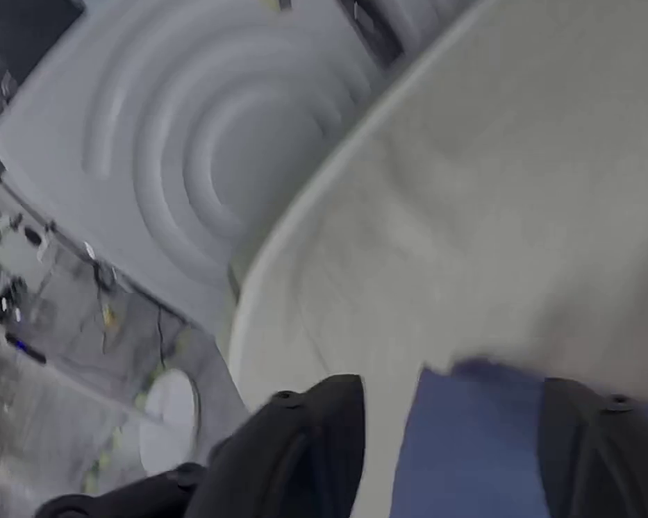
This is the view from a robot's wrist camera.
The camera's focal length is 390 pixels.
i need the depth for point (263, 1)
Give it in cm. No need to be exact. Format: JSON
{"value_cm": 54}

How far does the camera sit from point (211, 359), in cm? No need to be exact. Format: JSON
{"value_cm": 193}

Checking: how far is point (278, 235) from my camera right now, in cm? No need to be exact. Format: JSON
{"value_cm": 47}

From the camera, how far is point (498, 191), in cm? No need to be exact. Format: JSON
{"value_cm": 29}

